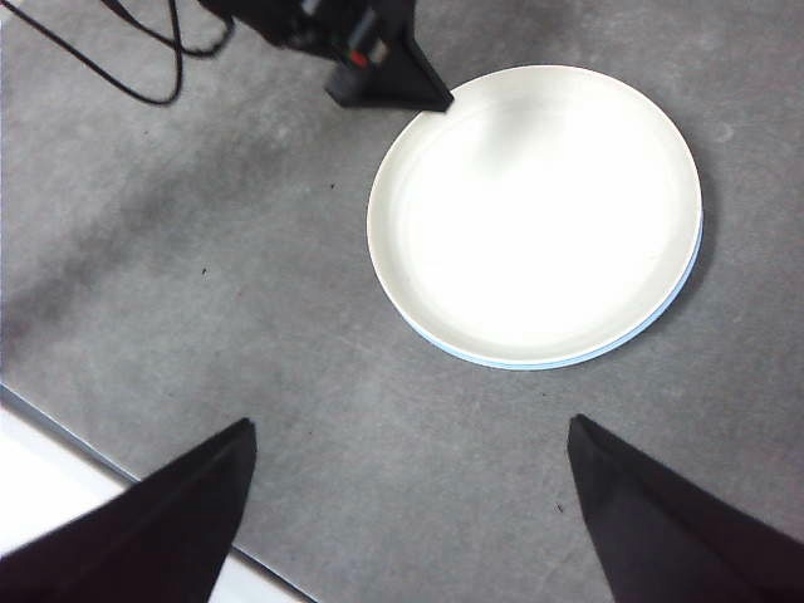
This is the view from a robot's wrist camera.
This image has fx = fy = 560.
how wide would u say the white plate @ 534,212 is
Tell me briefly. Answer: It measures about 20.3 cm.
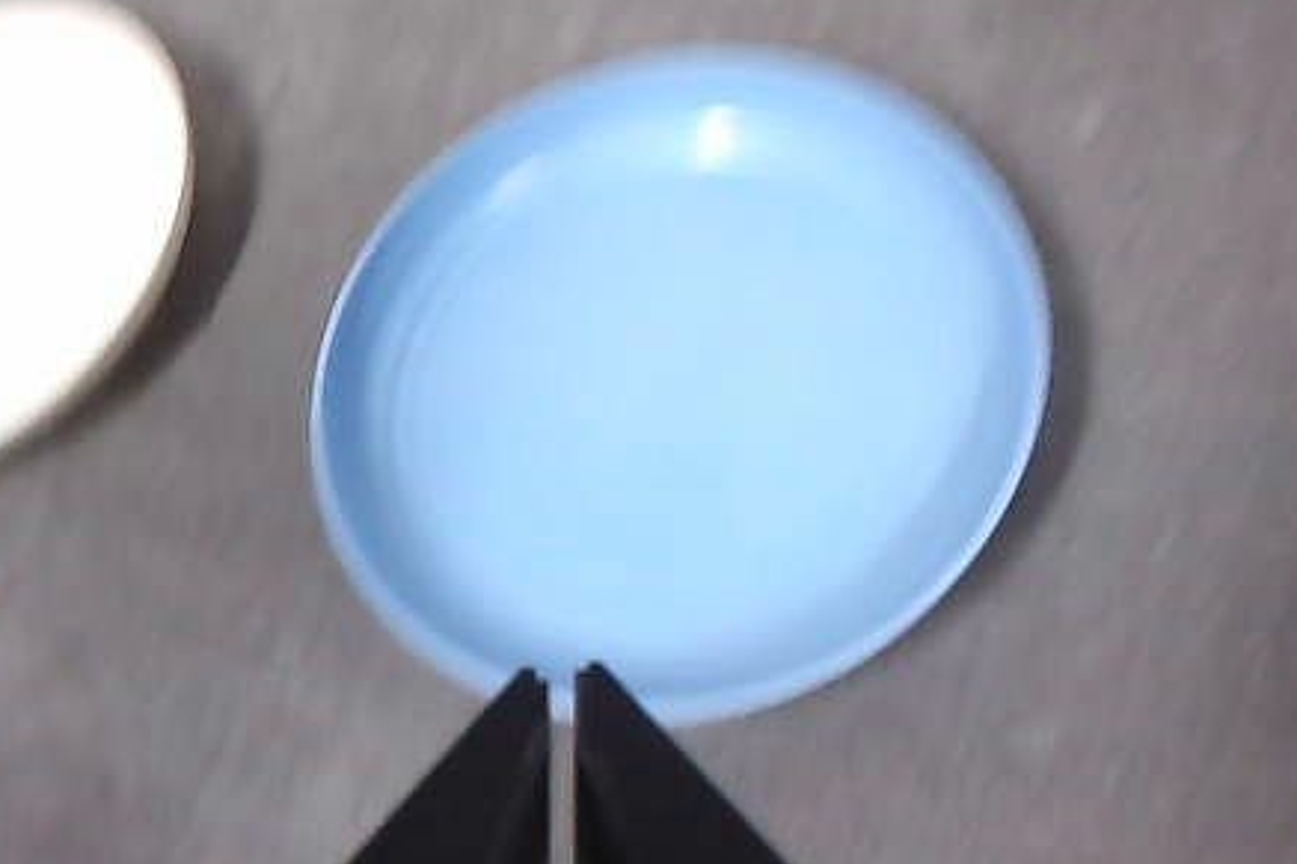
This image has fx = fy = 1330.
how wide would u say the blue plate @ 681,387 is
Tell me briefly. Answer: It measures about 19.9 cm.
